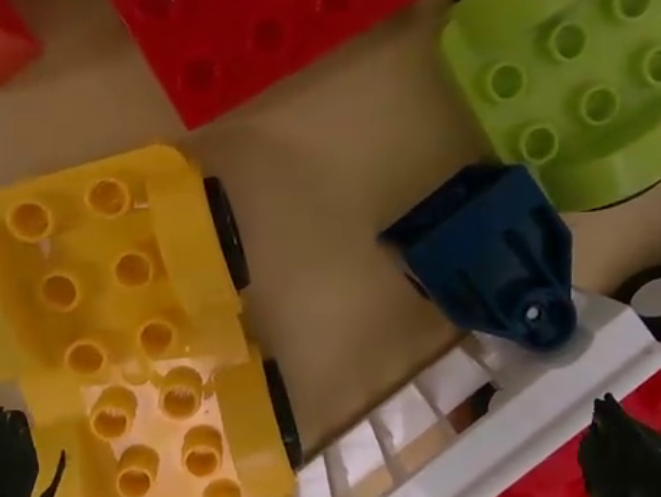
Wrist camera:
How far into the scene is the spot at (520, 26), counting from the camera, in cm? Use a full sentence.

In this image, the depth of the spot at (520, 26) is roughly 12.3 cm.

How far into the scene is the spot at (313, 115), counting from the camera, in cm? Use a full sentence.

In this image, the depth of the spot at (313, 115) is roughly 14.5 cm.

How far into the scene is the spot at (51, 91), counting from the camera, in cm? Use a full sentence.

In this image, the depth of the spot at (51, 91) is roughly 13.2 cm.

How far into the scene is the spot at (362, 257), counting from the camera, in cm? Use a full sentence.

In this image, the depth of the spot at (362, 257) is roughly 15.5 cm.

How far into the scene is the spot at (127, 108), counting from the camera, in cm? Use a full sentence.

In this image, the depth of the spot at (127, 108) is roughly 13.6 cm.

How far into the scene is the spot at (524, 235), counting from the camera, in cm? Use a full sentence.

In this image, the depth of the spot at (524, 235) is roughly 12.7 cm.

